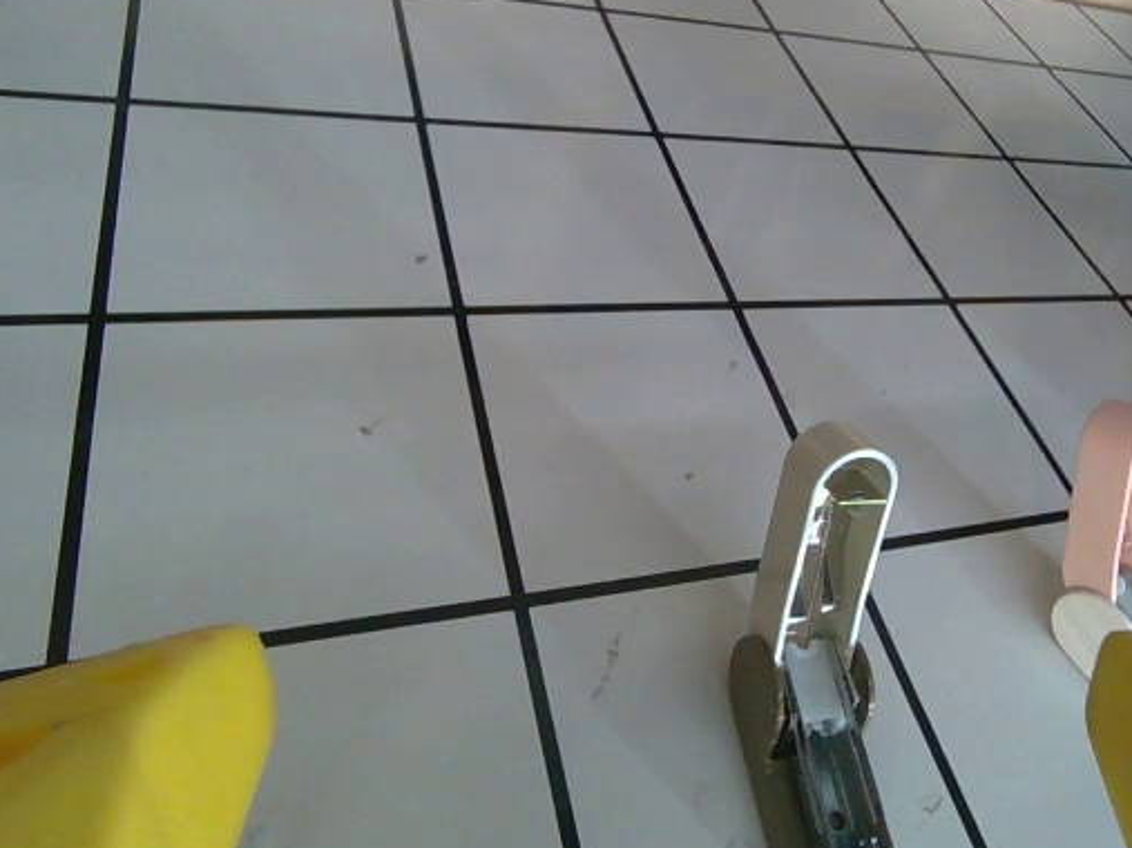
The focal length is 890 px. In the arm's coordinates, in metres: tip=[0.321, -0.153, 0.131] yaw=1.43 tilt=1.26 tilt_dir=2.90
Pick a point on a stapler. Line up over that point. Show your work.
Stapler: pixel (824, 547)
Spot straight below the gripper: below the picture
Error right in the picture ≈ 0.057 m
Error up in the picture ≈ 0.068 m
Picture right, in the arm's axes = (cos(yaw), sin(yaw)) = (cos(1.43), sin(1.43)) = (0.140, 0.990)
Picture up, in the arm's axes = (-sin(yaw), cos(yaw)) = (-0.990, 0.140)
Move = error right × picture right + error up × picture up = 0.057 × (0.140, 0.990) + 0.068 × (-0.990, 0.140) = (-0.059, 0.066) m
Target = tip + move = (0.321, -0.153) + (-0.059, 0.066) = (0.262, -0.087) m
Length of the move = √((-0.059)² + 0.066²) = 0.089 m
Lined up before the move (within 0.02 m)? 0.089 ≥ 0.02, so no
